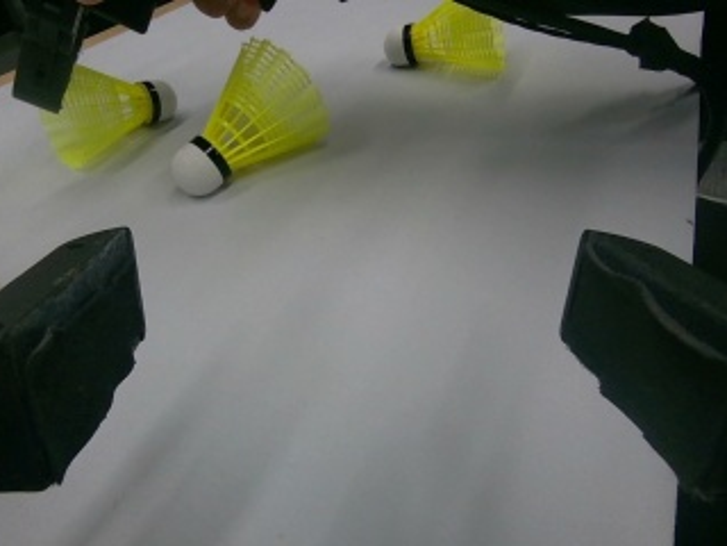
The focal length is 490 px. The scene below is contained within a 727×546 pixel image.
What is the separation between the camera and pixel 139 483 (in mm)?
141

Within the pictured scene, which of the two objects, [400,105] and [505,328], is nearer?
[505,328]

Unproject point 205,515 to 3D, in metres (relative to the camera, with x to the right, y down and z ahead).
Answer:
(-0.044, 0.068, 0.134)

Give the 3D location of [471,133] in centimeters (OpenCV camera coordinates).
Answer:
(6.2, -8.1, 29.1)

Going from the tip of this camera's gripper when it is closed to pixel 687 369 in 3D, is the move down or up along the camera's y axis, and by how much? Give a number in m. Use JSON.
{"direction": "down", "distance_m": 0.018}

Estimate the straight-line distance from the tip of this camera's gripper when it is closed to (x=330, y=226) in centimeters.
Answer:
12.5

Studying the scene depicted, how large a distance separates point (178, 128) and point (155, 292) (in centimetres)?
15.8

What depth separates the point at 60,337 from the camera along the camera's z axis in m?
0.069

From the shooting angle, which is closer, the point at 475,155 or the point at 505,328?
the point at 505,328

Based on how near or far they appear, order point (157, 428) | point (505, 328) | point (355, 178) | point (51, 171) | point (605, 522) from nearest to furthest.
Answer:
1. point (605, 522)
2. point (157, 428)
3. point (505, 328)
4. point (355, 178)
5. point (51, 171)

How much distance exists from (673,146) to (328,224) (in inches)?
7.28

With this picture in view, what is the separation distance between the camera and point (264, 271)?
8.20 inches

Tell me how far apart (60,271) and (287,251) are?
143mm

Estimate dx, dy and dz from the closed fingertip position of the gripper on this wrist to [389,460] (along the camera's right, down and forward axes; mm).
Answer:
(12, 60, 38)

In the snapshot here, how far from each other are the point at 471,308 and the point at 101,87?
250 mm

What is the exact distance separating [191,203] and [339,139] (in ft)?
0.317

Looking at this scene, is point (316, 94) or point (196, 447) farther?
point (316, 94)

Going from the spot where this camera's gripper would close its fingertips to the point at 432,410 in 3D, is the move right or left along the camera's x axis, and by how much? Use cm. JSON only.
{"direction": "right", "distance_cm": 2.6}

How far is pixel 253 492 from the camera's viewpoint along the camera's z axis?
0.139 metres

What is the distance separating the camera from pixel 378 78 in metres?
0.359

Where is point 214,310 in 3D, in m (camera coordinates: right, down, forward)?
(-0.060, 0.015, 0.193)

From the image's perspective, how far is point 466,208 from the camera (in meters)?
0.236

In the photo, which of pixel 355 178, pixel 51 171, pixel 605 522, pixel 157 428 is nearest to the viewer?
pixel 605 522

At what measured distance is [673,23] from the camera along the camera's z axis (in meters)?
0.398

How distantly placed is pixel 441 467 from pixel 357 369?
1.67 inches

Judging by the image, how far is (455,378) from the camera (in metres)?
0.166

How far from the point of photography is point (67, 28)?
217 millimetres
